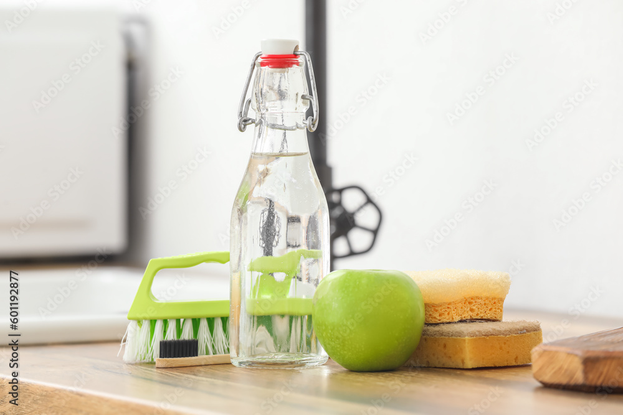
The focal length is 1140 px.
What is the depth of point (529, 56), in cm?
125.3
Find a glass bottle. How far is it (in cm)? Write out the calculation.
Position in the image: (276, 219)
Endpoints: (274, 366), (281, 40)
Apparent size = √((281 − 274)² + (366 − 40)²) = 326 px
True size ≈ 21.9 cm
Depth = focal length × true size / apparent size = 1140 × 21.9 / 326 = 76.6 cm
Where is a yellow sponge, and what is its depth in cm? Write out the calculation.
Position in the image: (476, 344)
Endpoints: (415, 350), (541, 338)
Apparent size = √((541 − 415)² + (350 − 338)²) = 127 px
True size ≈ 8.3 cm
Depth = focal length × true size / apparent size = 1140 × 8.3 / 127 = 74.5 cm
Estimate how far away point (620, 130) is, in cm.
113.8
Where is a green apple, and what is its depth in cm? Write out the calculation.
Position in the image: (369, 318)
Endpoints: (313, 304), (421, 330)
Apparent size = √((421 − 313)² + (330 − 304)²) = 111 px
True size ≈ 7.1 cm
Depth = focal length × true size / apparent size = 1140 × 7.1 / 111 = 72.9 cm
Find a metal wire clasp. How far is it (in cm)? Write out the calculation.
Position in the image: (305, 96)
Endpoints: (238, 104), (316, 89)
Apparent size = √((316 − 238)² + (104 − 89)²) = 79 px
True size ≈ 5.5 cm
Depth = focal length × true size / apparent size = 1140 × 5.5 / 79 = 79.4 cm
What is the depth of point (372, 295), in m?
0.716
